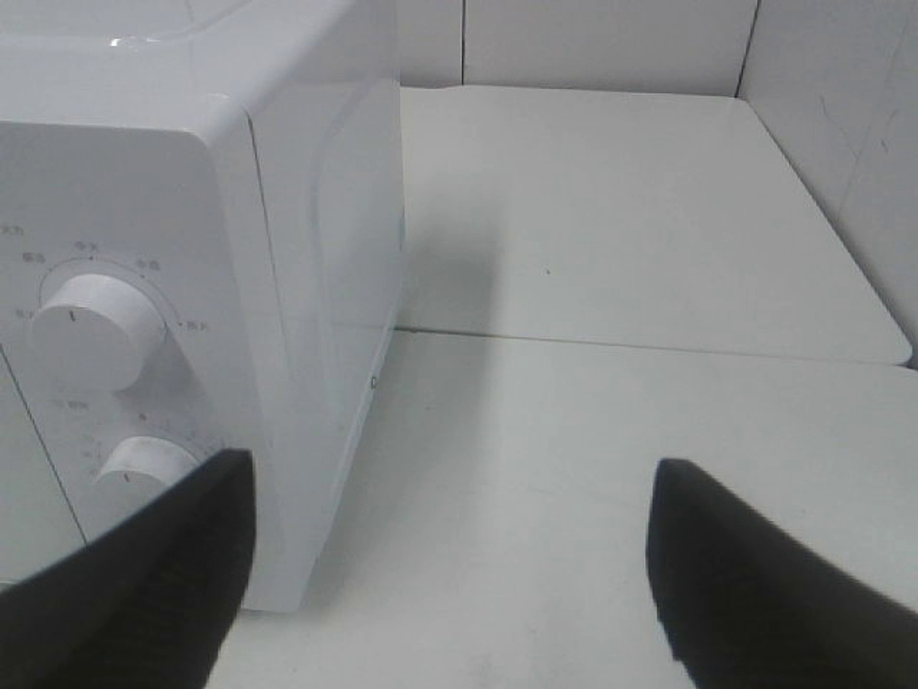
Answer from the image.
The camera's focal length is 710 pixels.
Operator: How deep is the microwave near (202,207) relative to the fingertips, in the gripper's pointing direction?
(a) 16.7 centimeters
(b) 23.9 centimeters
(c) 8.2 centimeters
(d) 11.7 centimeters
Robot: (d) 11.7 centimeters
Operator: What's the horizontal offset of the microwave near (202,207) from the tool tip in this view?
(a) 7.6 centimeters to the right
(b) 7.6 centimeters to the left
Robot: (b) 7.6 centimeters to the left
